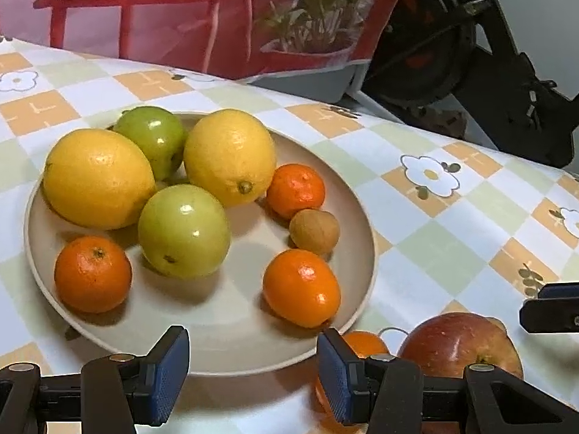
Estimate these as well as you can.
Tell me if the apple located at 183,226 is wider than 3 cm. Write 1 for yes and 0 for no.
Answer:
1
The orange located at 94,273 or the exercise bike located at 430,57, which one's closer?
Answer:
orange
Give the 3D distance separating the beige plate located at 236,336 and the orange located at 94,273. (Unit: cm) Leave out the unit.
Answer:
8
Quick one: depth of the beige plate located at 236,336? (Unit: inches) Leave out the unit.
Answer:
9
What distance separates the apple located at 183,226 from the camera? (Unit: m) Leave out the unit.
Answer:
0.22
